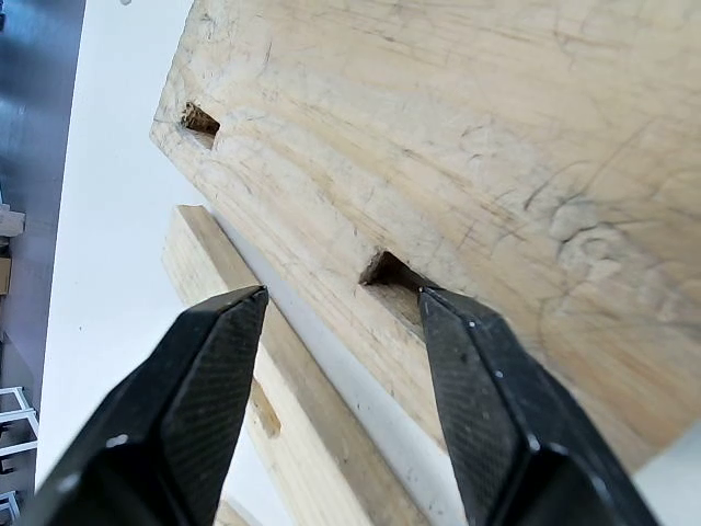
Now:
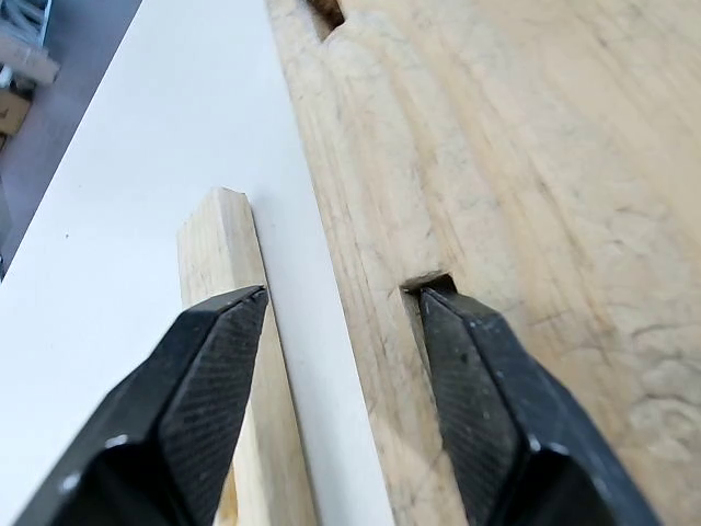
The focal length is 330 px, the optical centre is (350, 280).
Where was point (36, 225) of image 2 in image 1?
[49, 329]
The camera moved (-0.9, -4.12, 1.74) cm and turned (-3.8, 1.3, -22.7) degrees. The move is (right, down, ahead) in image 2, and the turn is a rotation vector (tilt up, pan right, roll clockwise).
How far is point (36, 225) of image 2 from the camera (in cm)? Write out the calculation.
In image 1: (49, 329)
Lens distortion: small
Corrected for the turn = (49, 329) rotated by (3.8, -1.3, 22.7) degrees = (43, 184)
Parallax in y = 184 - 225 = -41 px
Pixels from centre = 184 - 280 = -96 px
Depth = (focal length · move down - pixels from centre · move ahead) / parallax = (330 · (-4.12) - (-96) · 1.74) / (-41) = (-1359.6 - (-167.04)) / (-41) = -1192.56 / (-41) = 29.1 cm
